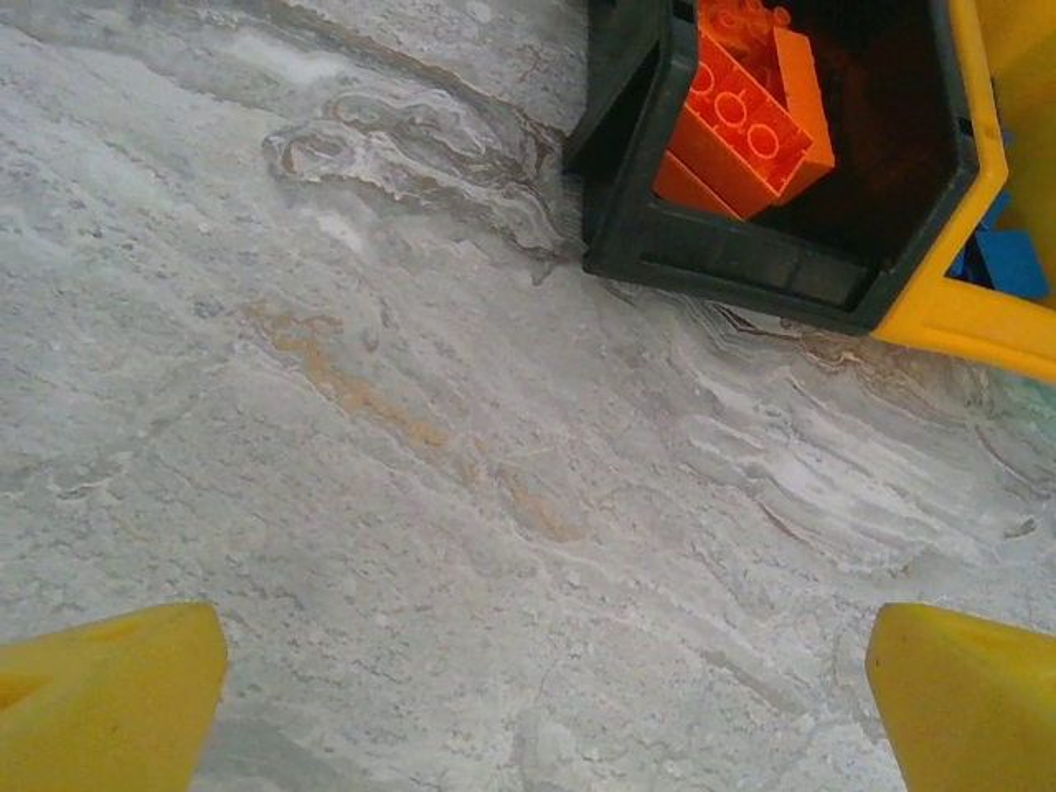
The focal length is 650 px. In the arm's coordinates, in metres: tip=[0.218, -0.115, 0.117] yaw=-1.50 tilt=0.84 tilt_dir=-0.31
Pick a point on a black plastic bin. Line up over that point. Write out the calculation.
Black plastic bin: pixel (827, 259)
Going straight down, the gripper lands at: (404, 624)
Offset right in the image ≈ 0.131 m
Offset up in the image ≈ 0.120 m
Image right, in the arm's axes = (cos(yaw), sin(yaw)) = (cos(-1.50), sin(-1.50)) = (0.071, -0.997)
Image up, in the arm's axes = (-sin(yaw), cos(yaw)) = (0.997, 0.071)
Move = offset right · image right + offset up · image up = 0.131 · (0.071, -0.997) + 0.120 · (0.997, 0.071) = (0.129, -0.122) m
Target = tip + move = (0.218, -0.115) + (0.129, -0.122) = (0.347, -0.237) m
Length of the move = √(0.129² + (-0.122)²) = 0.178 m
Lined up before the move (within 0.02 m)? 0.178 ≥ 0.02, so no
